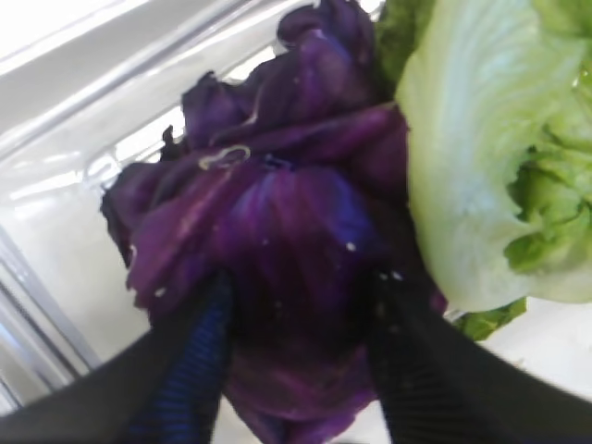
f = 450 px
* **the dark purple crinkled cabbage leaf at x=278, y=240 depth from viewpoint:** 0.102 meters
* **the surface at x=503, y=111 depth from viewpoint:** 0.108 meters
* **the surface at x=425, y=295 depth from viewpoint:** 0.113 meters
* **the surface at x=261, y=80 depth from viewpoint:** 0.107 meters
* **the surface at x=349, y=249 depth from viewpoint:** 0.102 meters
